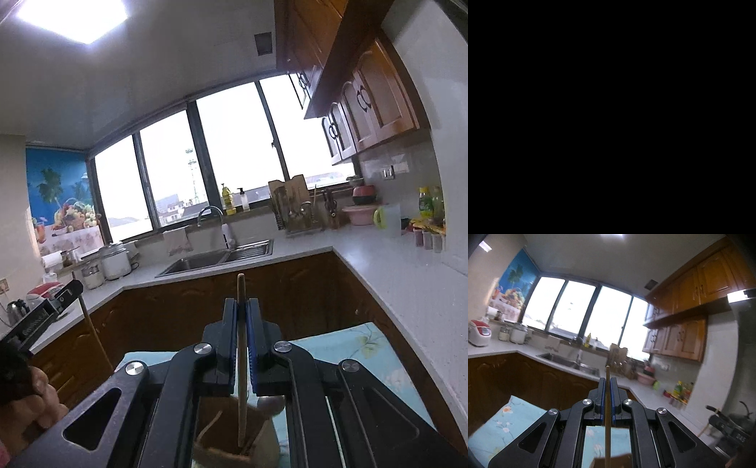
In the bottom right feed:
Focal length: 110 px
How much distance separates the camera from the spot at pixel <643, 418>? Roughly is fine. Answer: Somewhere near 5 cm.
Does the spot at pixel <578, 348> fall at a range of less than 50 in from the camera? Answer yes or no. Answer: No
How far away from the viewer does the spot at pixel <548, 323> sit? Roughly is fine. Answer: Around 173 cm.
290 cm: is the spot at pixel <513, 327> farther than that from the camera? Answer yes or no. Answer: No
